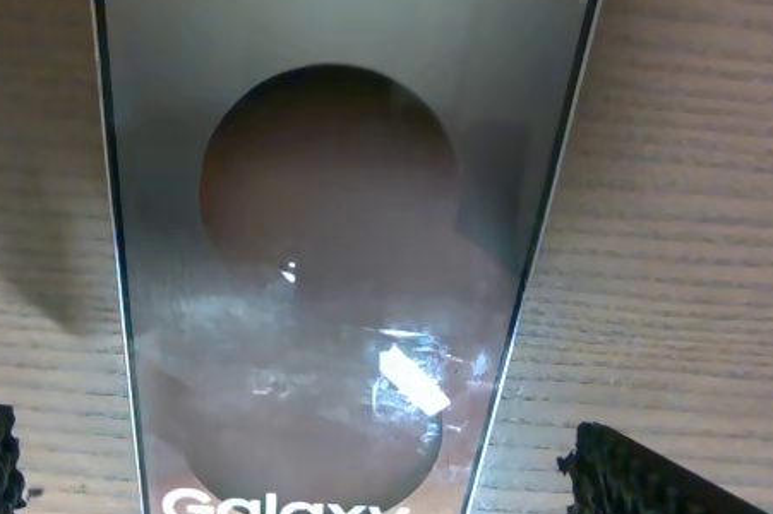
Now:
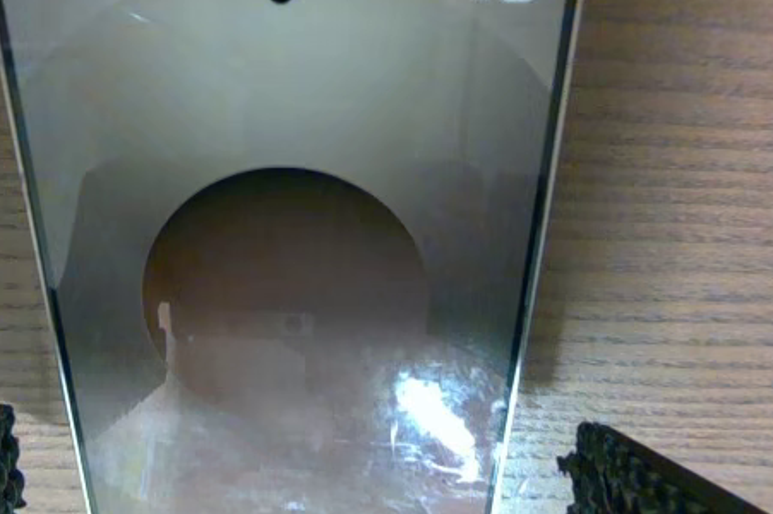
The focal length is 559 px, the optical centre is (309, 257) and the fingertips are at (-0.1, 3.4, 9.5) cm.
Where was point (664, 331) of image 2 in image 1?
[659, 248]
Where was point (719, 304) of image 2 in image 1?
[710, 225]
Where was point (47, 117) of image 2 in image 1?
[130, 18]
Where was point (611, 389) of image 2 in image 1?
[607, 300]
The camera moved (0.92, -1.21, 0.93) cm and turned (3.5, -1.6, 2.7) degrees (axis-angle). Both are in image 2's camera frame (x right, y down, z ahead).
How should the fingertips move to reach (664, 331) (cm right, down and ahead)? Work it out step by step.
In image 1: (659, 248)
Lens distortion: small
Corrected for the turn = (659, 248) rotated by (-3.5, 1.6, -2.7) degrees = (681, 265)
Shift in y = 265 - 331 = -66 px
Pixels from centre = 265 - 257 = 8 px
Depth = (focal length * move down - pixels from centre * move ahead) / shift = (559 * (-1.21) - 8 * 0.93) / (-66) = (-676.39 - 7.44) / (-66) = -683.83 / (-66) = 10.4 cm
Right of the camera = (x - centre x) * depth / focal length = (664 - 309) * 10.4 / 559 = 6.6 cm
Down from the camera = (y - centre y) * depth / focal length = (331 - 257) * 10.4 / 559 = 1.4 cm
From the fingertips = (right, down, depth) - fingertips = (6.6, 1.4, 10.4) - (-0.1, 3.4, 9.5) = (6.7, -2.0, 0.9) cm
Between the fingers? no
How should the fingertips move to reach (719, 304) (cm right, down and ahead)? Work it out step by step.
In image 1: (710, 225)
Lens distortion: small
Corrected for the turn = (710, 225) rotated by (-3.5, 1.6, -2.7) degrees = (732, 239)
Shift in y = 239 - 304 = -65 px
Pixels from centre = 239 - 257 = -18 px
Depth = (focal length * move down - pixels from centre * move ahead) / shift = (559 * (-1.21) - (-18) * 0.93) / (-65) = (-676.39 - (-16.74)) / (-65) = -659.65 / (-65) = 10.1 cm
Right of the camera = (x - centre x) * depth / focal length = (719 - 309) * 10.1 / 559 = 7.4 cm
Down from the camera = (y - centre y) * depth / focal length = (304 - 257) * 10.1 / 559 = 0.8 cm
From the fingertips = (right, down, depth) - fingertips = (7.4, 0.8, 10.1) - (-0.1, 3.4, 9.5) = (7.5, -2.6, 0.6) cm
Between the fingers? no
